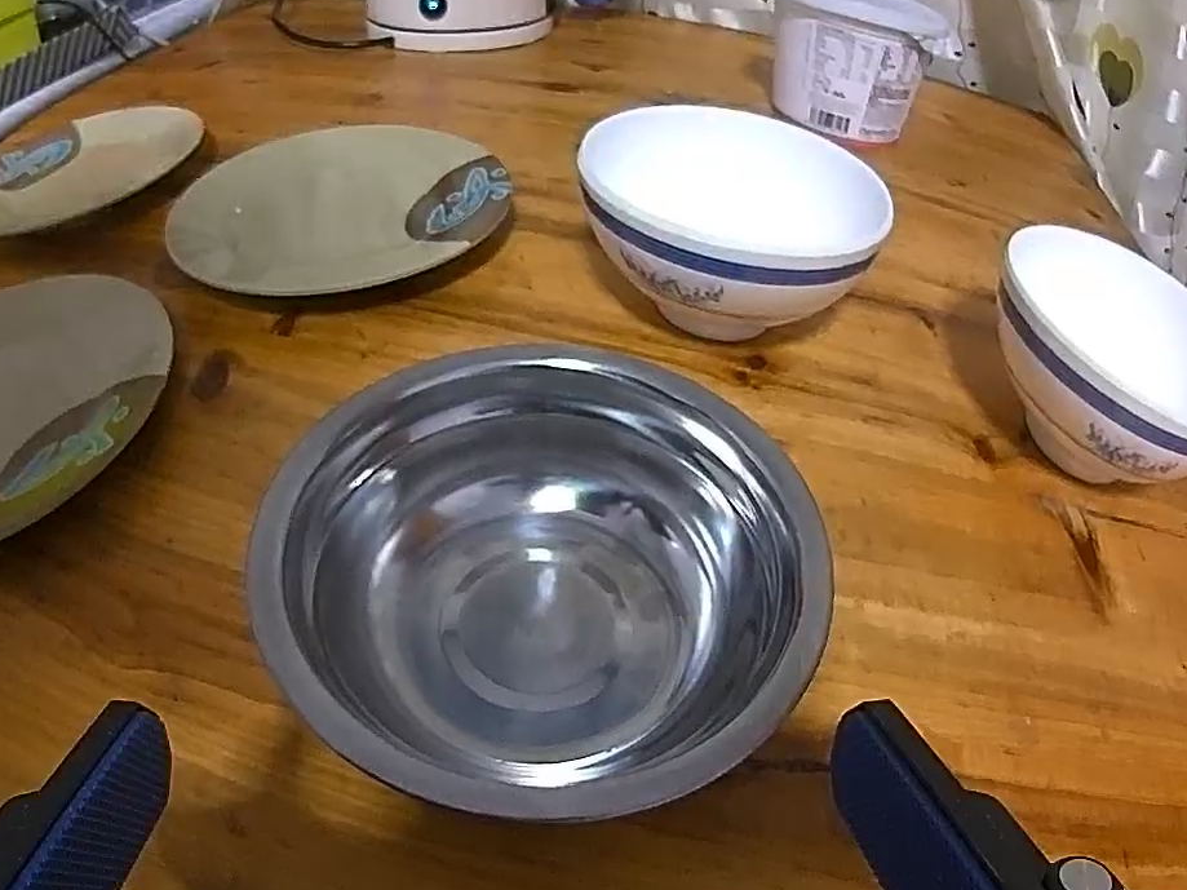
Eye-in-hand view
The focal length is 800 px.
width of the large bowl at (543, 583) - 12.7cm
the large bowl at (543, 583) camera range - 20.4cm
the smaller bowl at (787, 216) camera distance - 27.5cm
